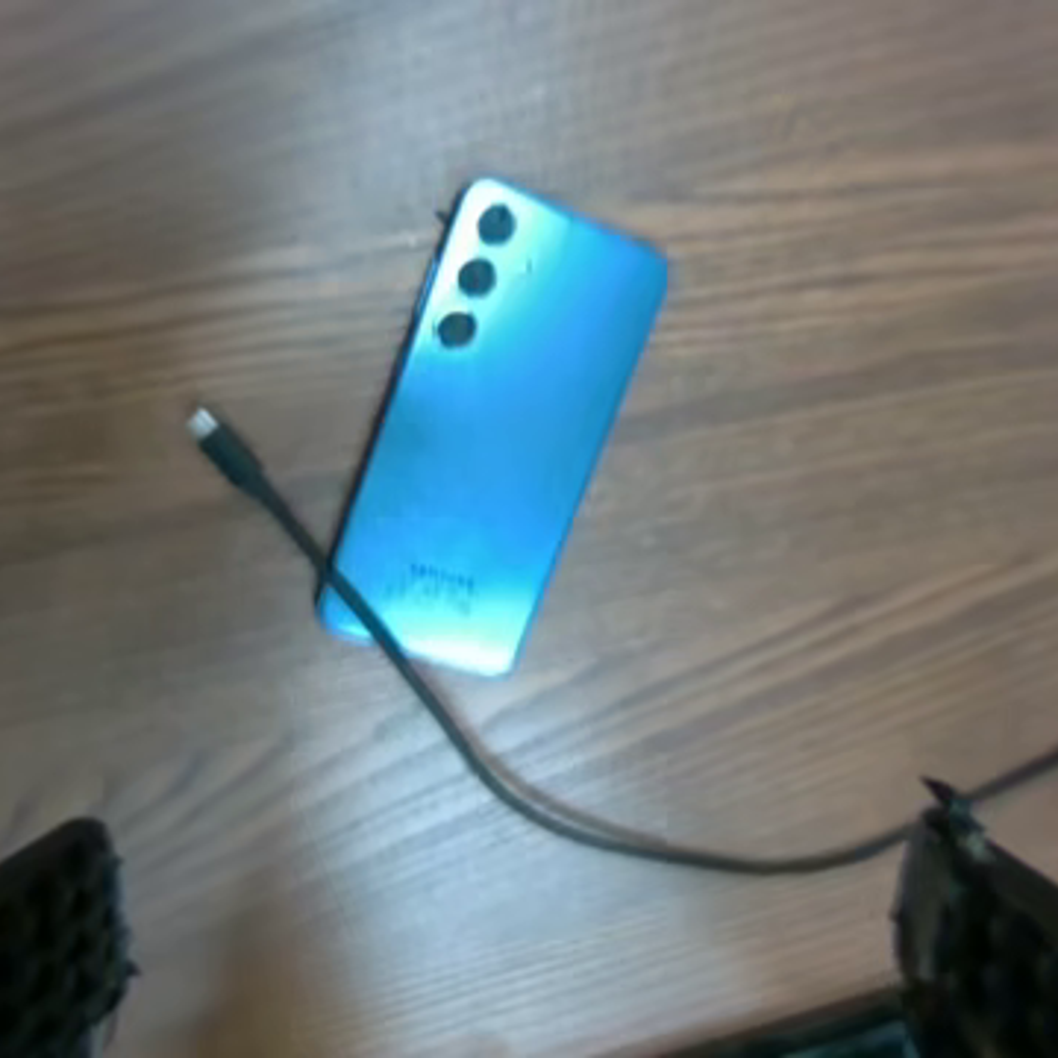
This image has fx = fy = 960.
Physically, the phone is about 15.4 centimeters in length.
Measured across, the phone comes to 7.4 centimeters.
